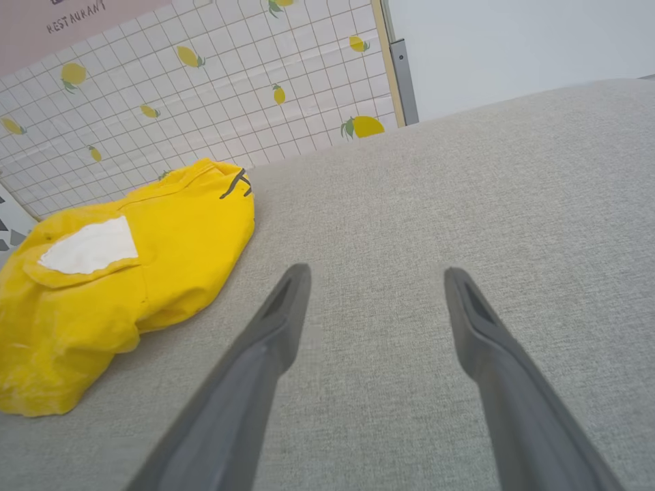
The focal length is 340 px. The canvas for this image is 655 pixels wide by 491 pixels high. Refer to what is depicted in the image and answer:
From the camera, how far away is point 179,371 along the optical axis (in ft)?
0.750

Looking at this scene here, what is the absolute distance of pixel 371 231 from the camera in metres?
0.264

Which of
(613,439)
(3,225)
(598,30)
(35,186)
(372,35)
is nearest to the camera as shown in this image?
(613,439)

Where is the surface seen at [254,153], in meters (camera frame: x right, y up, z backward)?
(-0.202, 0.264, -0.990)

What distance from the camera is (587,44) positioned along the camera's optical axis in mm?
886

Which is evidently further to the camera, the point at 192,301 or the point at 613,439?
the point at 192,301

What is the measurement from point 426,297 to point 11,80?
1.222 m

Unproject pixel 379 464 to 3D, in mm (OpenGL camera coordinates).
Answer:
(24, -99, -150)

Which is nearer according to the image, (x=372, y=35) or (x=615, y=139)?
(x=615, y=139)

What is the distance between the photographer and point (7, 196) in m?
1.142

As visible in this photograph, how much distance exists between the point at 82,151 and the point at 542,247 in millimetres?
1206

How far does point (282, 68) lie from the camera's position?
2.786 feet

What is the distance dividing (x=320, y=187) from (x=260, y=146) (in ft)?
2.256

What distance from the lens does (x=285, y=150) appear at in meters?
0.971

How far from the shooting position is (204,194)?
320 mm

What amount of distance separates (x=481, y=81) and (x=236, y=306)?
105.1 cm

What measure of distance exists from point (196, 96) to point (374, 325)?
2.983ft

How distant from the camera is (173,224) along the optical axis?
0.956 feet

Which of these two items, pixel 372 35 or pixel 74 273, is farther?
pixel 372 35

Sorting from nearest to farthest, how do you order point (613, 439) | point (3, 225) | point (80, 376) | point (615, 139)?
point (613, 439) → point (80, 376) → point (615, 139) → point (3, 225)

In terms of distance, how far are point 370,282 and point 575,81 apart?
114.9 cm

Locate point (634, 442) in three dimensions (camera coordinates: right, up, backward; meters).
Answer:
(0.123, -0.080, -0.120)

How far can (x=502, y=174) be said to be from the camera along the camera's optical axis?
10.55 inches
